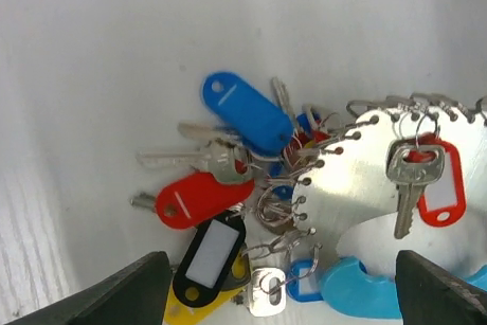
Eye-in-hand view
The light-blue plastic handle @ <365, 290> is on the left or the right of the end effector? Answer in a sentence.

Compared with the jaws, the light-blue plastic handle @ <365, 290> is off to the right.

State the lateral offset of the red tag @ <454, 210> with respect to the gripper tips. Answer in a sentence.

The horizontal offset in the image from the tool tip to the red tag @ <454, 210> is 3.3 inches to the right.

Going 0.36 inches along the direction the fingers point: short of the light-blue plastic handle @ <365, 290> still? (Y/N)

Y.

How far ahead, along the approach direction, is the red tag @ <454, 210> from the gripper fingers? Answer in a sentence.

In the pointing direction, the distance still to close between the jaws and the red tag @ <454, 210> is 1.7 inches.

